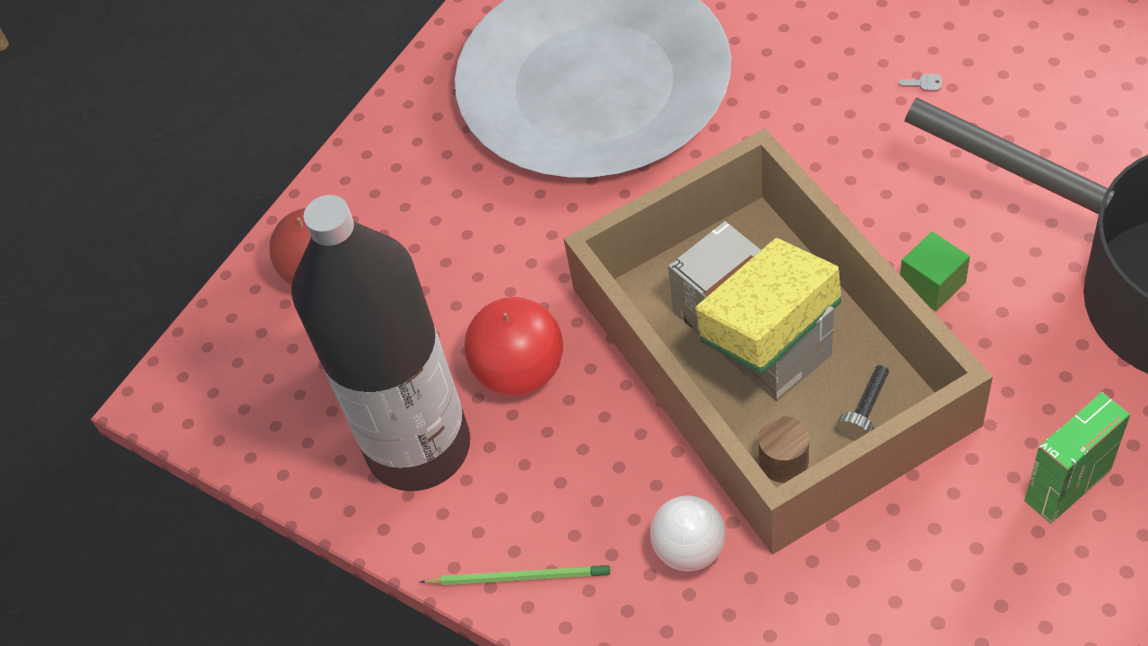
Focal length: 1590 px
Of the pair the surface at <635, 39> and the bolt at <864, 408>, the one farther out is the surface at <635, 39>.
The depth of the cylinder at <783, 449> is 1.22 metres.
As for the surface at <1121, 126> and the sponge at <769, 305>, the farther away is the surface at <1121, 126>.
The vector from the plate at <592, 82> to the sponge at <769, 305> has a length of 0.38 metres.
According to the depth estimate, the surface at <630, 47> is 1.52 metres from the camera.
